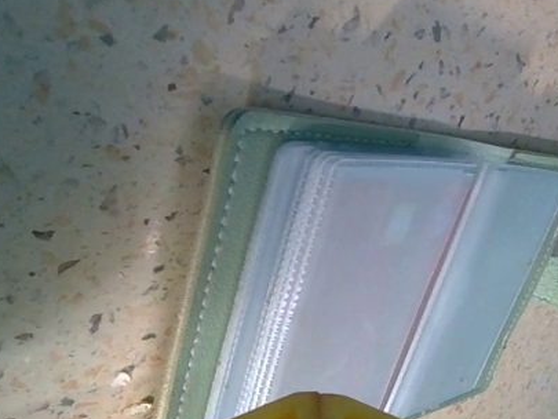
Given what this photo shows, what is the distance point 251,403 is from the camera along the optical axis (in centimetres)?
12.2

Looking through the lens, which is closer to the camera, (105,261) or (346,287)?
(105,261)

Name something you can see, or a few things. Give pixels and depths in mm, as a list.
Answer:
- desk (36, 62): 78 mm
- card holder (353, 269): 121 mm

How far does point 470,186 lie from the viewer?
143 millimetres

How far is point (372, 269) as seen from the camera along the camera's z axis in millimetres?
126

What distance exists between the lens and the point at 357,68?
114 millimetres

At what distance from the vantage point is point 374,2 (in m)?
0.109

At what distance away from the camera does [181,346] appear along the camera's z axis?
4.21 inches

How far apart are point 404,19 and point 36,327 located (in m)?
0.095

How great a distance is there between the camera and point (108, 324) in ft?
0.340

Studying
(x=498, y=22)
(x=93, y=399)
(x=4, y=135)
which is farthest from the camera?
(x=498, y=22)

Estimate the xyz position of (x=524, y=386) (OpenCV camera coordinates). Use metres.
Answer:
(0.133, 0.096, 0.279)

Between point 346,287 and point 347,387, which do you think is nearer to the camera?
point 346,287

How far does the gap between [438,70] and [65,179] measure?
0.089 meters

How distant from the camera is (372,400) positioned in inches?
6.18

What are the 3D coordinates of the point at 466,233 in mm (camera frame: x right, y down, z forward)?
(56, 7, 157)

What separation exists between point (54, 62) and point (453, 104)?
9.8cm

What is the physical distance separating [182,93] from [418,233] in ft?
0.227
